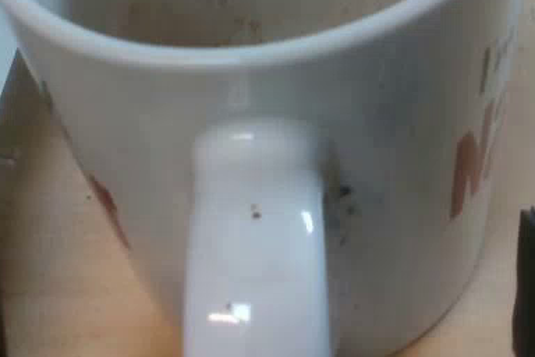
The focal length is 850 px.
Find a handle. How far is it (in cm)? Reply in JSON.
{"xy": [257, 310], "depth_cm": 9.6}
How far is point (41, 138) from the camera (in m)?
0.221
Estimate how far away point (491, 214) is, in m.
0.192
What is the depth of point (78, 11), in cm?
14.9
